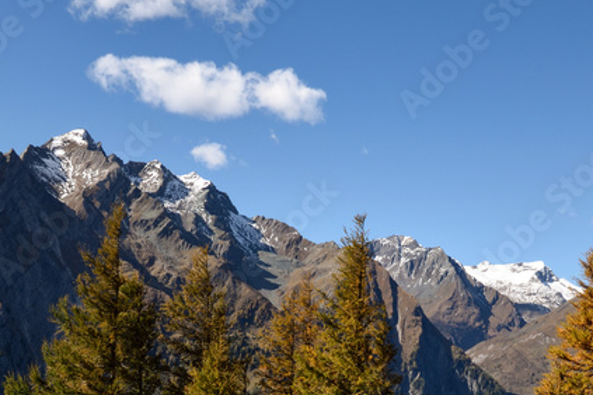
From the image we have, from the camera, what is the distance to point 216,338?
85.9 ft

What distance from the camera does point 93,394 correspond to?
21.7 meters

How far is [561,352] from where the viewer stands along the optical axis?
22.4m

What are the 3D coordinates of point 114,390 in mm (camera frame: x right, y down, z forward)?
(-6816, 7721, 21678)

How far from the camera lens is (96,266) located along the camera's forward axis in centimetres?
2327

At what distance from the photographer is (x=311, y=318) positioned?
2706cm

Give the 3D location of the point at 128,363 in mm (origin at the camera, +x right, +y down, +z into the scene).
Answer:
(-6482, 6914, 22453)

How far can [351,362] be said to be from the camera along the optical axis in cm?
1949

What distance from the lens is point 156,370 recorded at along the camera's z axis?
2306 cm

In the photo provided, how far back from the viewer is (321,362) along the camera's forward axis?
2041 cm

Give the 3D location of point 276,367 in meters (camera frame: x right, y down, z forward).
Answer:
(-0.73, 8.85, 26.98)

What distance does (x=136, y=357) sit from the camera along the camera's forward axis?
22.5 meters
